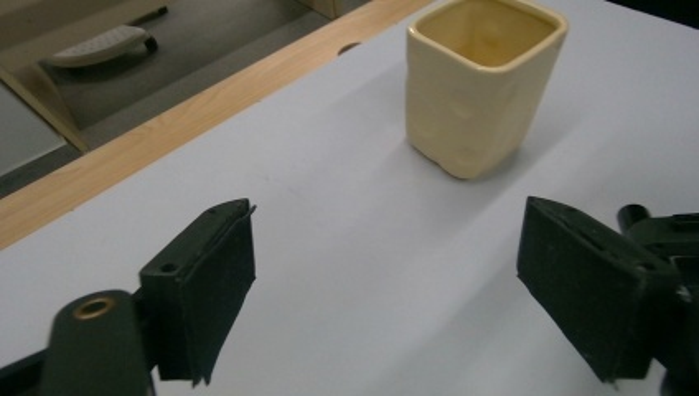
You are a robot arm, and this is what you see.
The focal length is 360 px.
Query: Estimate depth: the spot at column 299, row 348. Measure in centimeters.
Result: 23.0 centimeters from the camera.
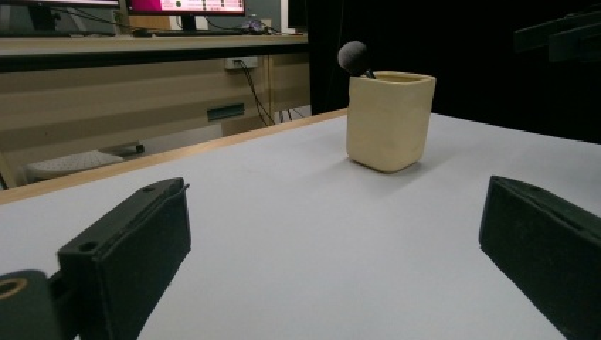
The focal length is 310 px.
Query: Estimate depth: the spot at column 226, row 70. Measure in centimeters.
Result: 147.1 centimeters from the camera.
